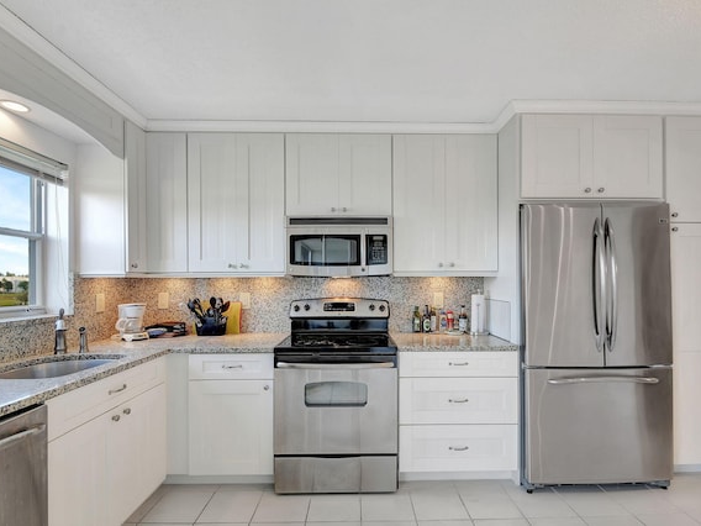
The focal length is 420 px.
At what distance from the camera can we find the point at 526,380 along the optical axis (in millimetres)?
2576

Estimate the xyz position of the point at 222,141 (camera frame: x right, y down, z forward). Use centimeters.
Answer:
(-91, -86, 301)

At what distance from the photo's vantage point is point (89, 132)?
2.44 m

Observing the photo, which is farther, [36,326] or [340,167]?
[340,167]

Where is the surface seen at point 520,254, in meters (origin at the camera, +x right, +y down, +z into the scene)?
(1.07, -0.05, 2.61)

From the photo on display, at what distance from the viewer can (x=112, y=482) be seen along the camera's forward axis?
2.07m

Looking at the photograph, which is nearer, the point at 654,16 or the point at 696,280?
the point at 654,16

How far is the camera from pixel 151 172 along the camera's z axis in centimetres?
301

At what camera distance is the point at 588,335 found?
8.27ft

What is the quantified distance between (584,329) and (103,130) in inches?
124

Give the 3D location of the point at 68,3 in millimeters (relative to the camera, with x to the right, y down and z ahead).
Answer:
(-1134, -1046, 1716)

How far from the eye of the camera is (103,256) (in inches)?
108

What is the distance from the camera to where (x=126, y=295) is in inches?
129

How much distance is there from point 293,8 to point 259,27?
0.71 feet

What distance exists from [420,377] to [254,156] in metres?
1.90

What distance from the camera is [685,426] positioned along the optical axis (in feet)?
8.73

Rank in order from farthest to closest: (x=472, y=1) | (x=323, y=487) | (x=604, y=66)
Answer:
(x=323, y=487), (x=604, y=66), (x=472, y=1)

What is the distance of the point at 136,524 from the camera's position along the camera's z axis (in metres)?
2.32

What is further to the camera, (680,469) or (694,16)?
(680,469)

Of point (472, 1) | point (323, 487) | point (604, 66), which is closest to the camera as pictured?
point (472, 1)

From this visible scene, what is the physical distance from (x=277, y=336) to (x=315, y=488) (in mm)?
1062

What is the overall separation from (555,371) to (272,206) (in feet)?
7.08

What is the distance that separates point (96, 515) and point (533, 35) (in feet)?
9.71
